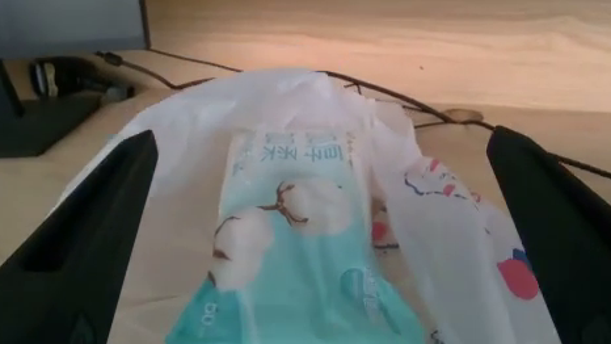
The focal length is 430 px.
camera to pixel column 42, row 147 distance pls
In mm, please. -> 512 mm
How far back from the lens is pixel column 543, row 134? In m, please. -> 0.463 m
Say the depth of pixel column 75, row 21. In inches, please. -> 19.7 in
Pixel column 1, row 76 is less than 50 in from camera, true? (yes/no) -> yes
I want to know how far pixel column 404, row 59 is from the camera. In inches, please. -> 20.7 in
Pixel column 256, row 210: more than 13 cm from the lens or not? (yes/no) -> yes
